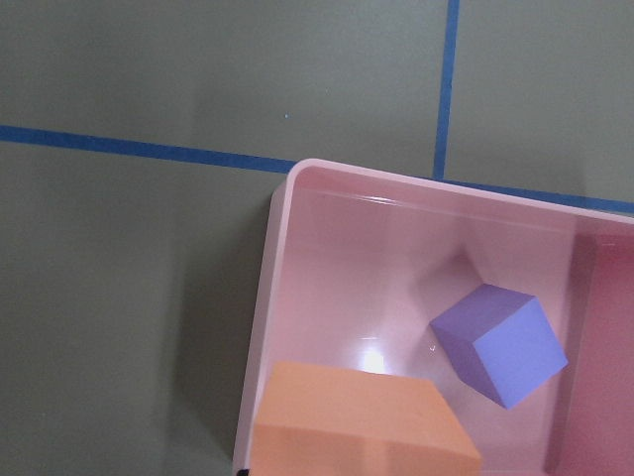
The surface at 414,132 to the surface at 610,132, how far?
roughly 7.6 in
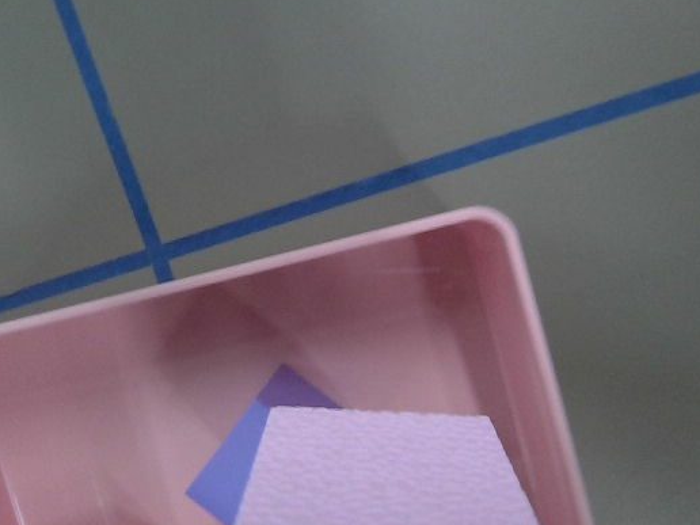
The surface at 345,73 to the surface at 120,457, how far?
roughly 10.0 in
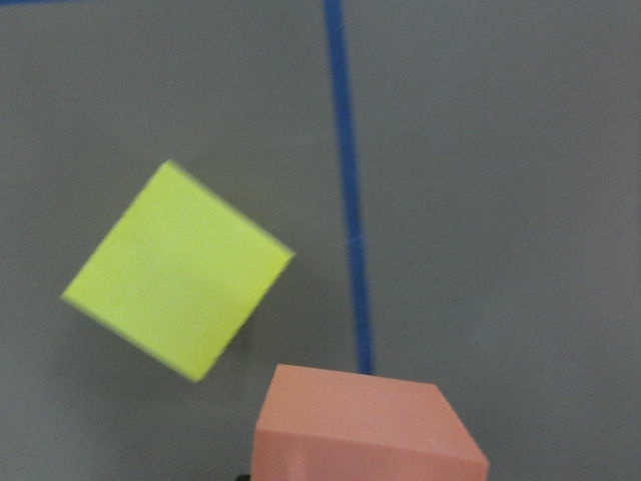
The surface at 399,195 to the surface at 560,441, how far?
roughly 7.4 in
